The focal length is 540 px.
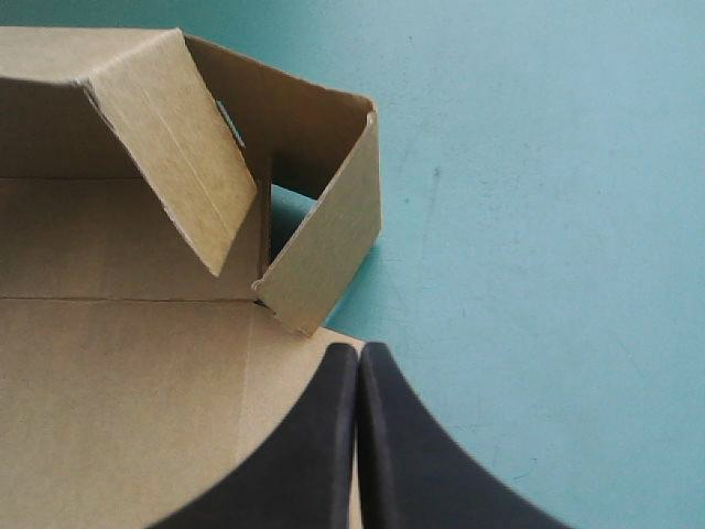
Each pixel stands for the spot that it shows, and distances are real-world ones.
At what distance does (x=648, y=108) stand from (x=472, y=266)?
218mm

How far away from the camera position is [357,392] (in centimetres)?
9.8

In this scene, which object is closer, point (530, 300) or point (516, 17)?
point (530, 300)

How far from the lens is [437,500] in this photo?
65 mm

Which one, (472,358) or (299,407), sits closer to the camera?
(299,407)

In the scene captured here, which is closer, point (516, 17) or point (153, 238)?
point (153, 238)

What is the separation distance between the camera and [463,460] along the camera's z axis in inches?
2.99

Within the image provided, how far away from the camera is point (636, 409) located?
0.384 m

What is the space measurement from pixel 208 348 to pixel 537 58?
38.2cm

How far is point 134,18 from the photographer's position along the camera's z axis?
1.720 feet

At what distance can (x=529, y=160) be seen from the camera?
461 millimetres

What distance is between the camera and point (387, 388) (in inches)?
3.80

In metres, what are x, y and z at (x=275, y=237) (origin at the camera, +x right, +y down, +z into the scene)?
(-0.061, -0.001, 0.437)

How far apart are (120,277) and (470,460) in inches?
12.72

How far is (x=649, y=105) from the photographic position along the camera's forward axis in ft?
1.569

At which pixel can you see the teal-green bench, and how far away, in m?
[529,220], 0.440 m

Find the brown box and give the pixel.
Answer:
(122,398)

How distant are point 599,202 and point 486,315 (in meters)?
0.137

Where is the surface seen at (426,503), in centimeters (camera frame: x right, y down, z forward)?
(0.9, 3.1, 6.4)
